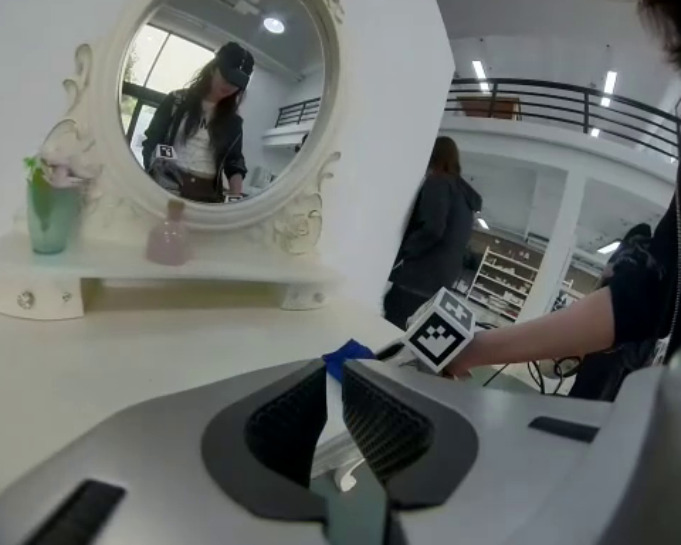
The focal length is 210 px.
What distance is the blue cloth from the camera at? (Use 'can't see it' if it's out of view.) Answer: 35.7 cm
Estimate the camera's range to the surface at (500,180). Answer: 308.5 cm
